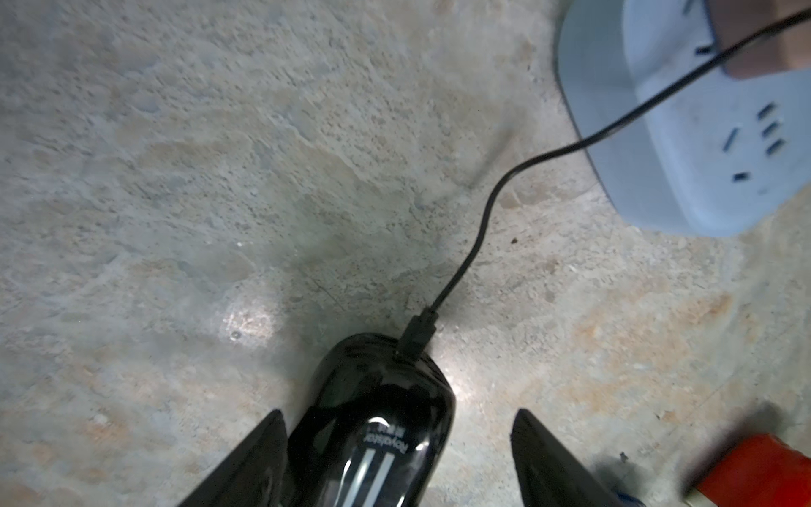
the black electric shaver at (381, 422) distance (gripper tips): 0.5 inches.
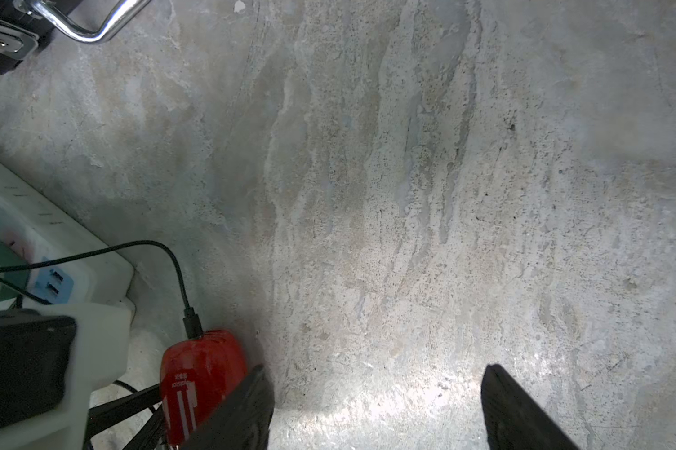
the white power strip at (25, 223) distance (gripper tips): 11.2 inches.
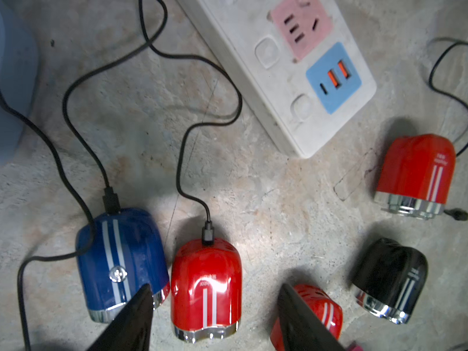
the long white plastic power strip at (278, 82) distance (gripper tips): 4.9 inches.
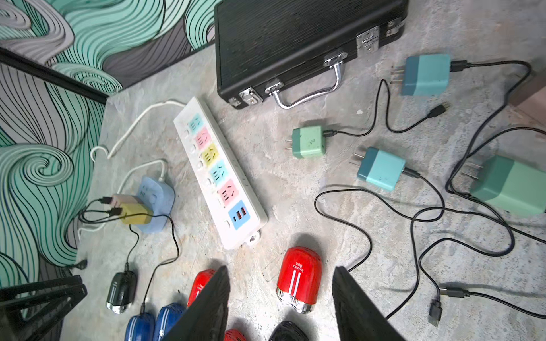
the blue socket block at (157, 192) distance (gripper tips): 15.8 inches.
